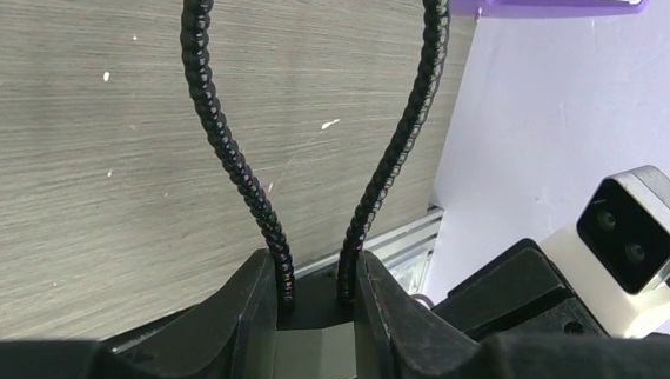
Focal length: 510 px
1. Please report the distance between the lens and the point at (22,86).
Approximately 0.263 metres.
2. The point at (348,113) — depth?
Approximately 0.515 metres.
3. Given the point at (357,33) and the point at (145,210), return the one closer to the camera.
The point at (145,210).
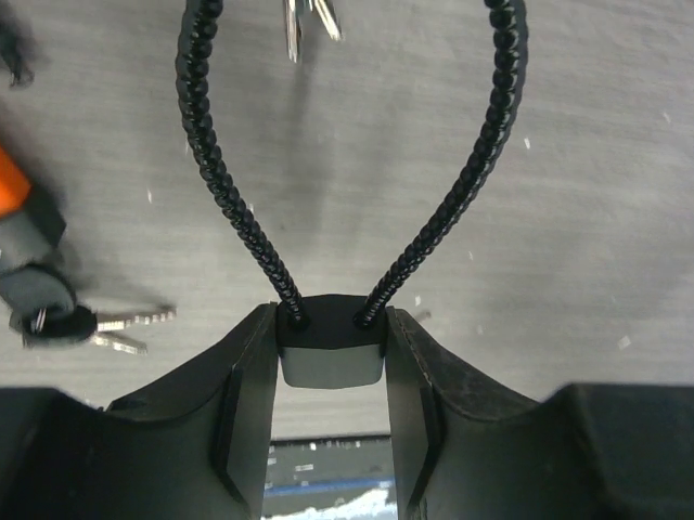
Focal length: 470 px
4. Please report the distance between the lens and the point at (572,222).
Approximately 0.212 metres.
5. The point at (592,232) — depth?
Approximately 0.219 metres.
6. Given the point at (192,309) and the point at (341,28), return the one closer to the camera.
The point at (341,28).
